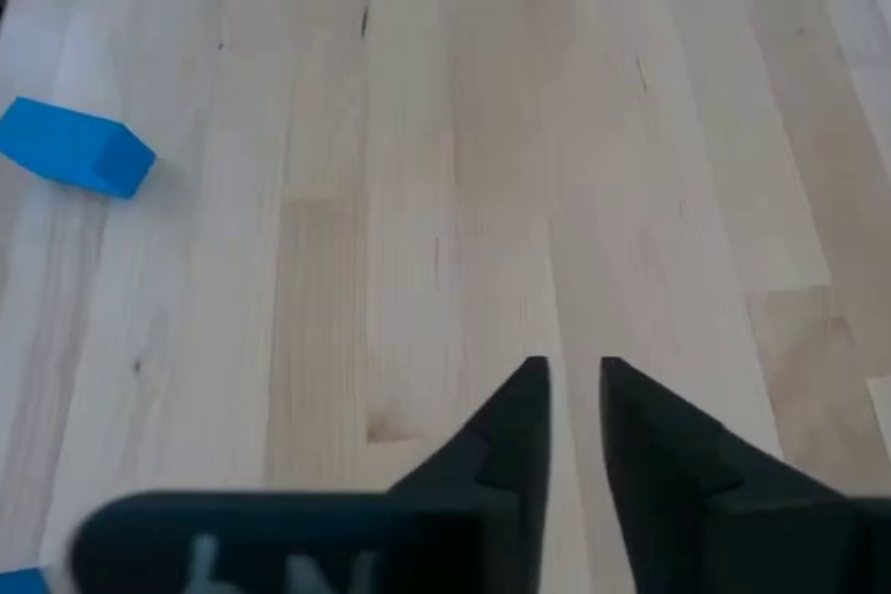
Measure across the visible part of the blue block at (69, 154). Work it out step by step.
True span ≈ 3.8 cm
Opposite edges: (62, 182), (82, 112)
Span in pixels = √((82 − 62)² + (182 − 112)²) = 73 px
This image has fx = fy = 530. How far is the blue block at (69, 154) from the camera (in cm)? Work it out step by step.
Distance from the camera = focal length × true span / span in pixels = 530 × 3.8 / 73 = 27.6 cm
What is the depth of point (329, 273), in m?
0.27
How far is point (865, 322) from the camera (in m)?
0.26
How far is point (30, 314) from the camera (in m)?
0.26
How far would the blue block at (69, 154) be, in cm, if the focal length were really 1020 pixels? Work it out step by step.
Distance from the camera = focal length × true span / span in pixels = 1020 × 3.8 / 73 = 53.1 cm
